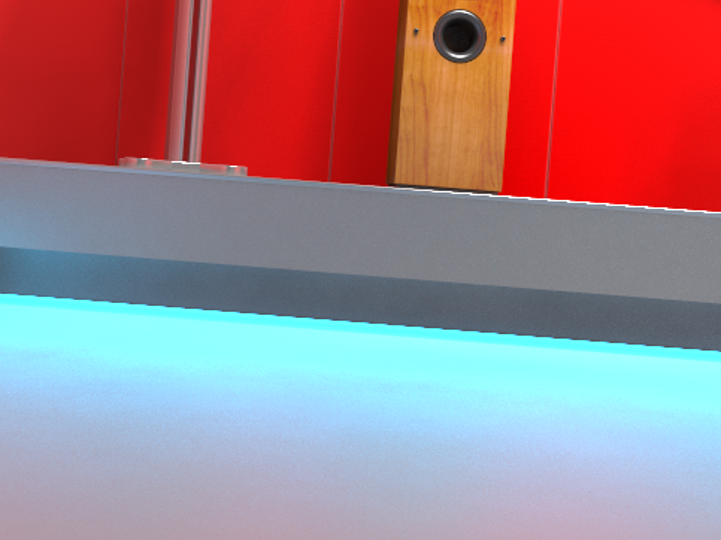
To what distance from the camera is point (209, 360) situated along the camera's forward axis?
1.80m

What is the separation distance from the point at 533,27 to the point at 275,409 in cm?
177

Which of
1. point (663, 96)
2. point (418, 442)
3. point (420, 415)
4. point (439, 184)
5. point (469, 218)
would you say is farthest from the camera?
point (663, 96)

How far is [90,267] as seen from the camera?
8.28 feet

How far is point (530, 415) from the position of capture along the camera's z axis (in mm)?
1507

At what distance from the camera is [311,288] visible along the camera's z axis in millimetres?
2477

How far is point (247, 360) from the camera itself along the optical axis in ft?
5.98

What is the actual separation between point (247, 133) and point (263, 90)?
107 mm

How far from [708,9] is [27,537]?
2.41 m

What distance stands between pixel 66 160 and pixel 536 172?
109cm

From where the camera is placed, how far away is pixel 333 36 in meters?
3.04

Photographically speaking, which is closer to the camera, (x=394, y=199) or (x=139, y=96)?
(x=394, y=199)

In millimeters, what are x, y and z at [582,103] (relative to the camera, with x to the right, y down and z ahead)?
(507, -379, 2979)

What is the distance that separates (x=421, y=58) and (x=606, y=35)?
2.26 ft

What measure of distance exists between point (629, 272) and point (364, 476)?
3.88ft

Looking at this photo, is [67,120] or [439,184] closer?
[439,184]

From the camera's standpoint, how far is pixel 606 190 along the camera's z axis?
117 inches

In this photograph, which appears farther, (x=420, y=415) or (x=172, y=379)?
(x=172, y=379)

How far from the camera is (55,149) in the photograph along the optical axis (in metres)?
3.13

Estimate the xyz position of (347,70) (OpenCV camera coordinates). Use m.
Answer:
(-0.03, -0.46, 3.04)

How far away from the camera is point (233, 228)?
2.28m

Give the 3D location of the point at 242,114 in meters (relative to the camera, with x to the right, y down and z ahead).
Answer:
(-0.27, -0.36, 3.07)

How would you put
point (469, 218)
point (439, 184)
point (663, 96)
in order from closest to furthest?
1. point (469, 218)
2. point (439, 184)
3. point (663, 96)
